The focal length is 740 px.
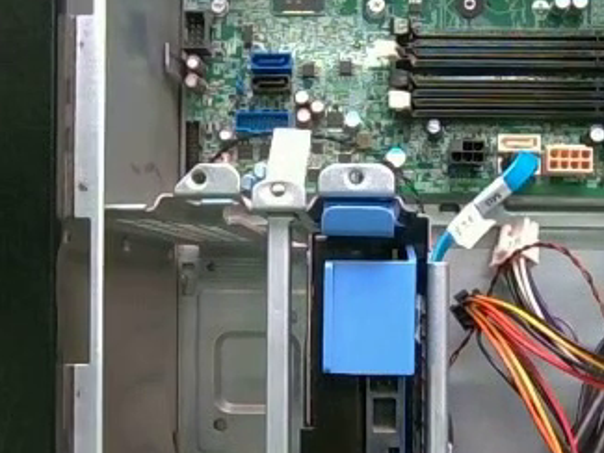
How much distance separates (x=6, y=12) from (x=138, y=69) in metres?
0.11

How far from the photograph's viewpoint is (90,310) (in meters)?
0.16

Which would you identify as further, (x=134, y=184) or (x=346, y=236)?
(x=134, y=184)

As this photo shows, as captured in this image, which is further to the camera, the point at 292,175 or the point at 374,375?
the point at 292,175

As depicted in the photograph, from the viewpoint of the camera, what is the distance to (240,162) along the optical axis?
31.4 centimetres

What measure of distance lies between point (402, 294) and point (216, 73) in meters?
0.18

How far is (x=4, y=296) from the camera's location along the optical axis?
0.521 feet

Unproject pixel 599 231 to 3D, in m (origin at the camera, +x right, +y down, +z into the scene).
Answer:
(0.128, 0.002, 0.308)

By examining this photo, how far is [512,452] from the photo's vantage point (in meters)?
0.31

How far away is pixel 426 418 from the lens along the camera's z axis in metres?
0.17

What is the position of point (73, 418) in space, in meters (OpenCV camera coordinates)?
(-0.050, 0.042, 0.161)

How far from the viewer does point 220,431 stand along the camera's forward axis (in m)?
0.32

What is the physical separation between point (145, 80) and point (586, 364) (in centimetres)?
18.7

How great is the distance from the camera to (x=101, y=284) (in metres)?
0.16

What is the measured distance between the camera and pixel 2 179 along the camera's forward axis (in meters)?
0.16

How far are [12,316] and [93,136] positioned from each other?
4.2cm

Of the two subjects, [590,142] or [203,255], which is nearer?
[590,142]

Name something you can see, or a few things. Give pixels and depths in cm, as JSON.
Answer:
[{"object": "dark disk", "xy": [370, 448], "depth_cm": 16.9}, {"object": "motherboard", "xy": [504, 2], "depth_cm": 31.0}]
